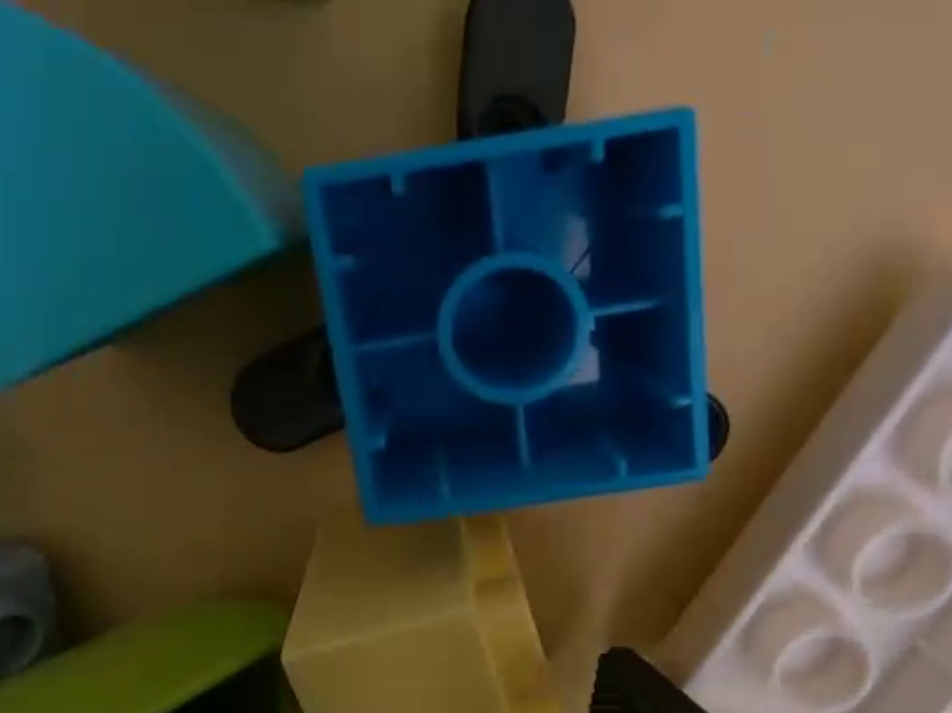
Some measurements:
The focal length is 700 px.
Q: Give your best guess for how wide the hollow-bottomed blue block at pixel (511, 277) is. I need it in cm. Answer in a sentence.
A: The physical width of the hollow-bottomed blue block at pixel (511, 277) comes out to 3.2 centimeters.
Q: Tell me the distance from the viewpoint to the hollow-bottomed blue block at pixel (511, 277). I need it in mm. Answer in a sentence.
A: Seen from the camera, the hollow-bottomed blue block at pixel (511, 277) lies at a depth of 66 millimeters.
